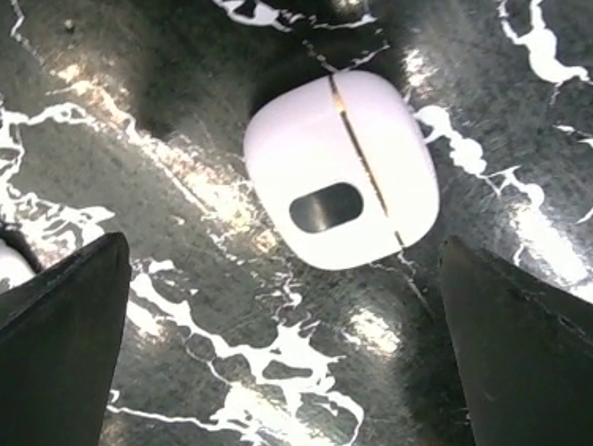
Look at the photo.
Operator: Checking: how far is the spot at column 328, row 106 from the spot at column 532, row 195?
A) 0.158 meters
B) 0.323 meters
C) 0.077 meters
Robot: C)
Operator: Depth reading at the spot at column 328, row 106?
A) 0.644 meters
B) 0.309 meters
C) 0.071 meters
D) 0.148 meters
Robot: D)
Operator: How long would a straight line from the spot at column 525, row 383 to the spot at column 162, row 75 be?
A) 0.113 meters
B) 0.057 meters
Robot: A)
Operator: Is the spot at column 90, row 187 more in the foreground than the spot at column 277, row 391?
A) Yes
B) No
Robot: A)
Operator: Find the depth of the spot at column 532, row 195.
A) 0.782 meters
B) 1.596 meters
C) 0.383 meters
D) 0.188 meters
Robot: D)
